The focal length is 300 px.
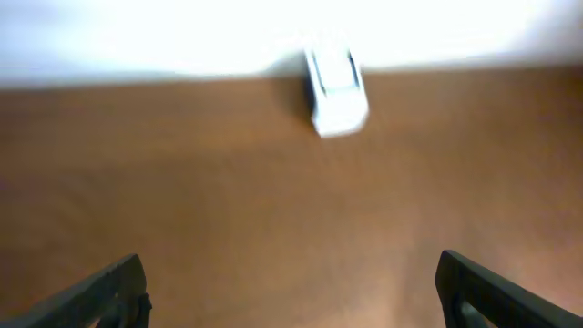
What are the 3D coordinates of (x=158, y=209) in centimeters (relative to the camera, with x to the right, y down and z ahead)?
(-18.8, 6.1, 41.0)

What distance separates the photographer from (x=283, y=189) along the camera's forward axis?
0.460 metres

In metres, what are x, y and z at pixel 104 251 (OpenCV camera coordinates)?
(-0.242, 0.110, 0.374)

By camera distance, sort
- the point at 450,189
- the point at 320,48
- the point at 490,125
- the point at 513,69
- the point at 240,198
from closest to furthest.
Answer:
1. the point at 240,198
2. the point at 320,48
3. the point at 450,189
4. the point at 490,125
5. the point at 513,69

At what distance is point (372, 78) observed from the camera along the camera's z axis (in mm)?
593

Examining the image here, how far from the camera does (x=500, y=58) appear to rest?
714 mm

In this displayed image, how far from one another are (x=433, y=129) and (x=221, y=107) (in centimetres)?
40.1

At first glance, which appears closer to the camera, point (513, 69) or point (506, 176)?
point (506, 176)

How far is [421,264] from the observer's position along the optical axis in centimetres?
45.6

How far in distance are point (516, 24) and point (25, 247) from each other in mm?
908

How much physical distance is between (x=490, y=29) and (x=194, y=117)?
0.610 m

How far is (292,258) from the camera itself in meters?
0.420

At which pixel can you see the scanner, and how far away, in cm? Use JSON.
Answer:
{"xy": [336, 91], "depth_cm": 47.8}

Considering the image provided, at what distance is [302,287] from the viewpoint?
40.7cm

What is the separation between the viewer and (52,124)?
42.5 cm

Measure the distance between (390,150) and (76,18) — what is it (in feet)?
1.680

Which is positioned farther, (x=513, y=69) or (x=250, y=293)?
(x=513, y=69)

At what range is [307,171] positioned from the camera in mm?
481
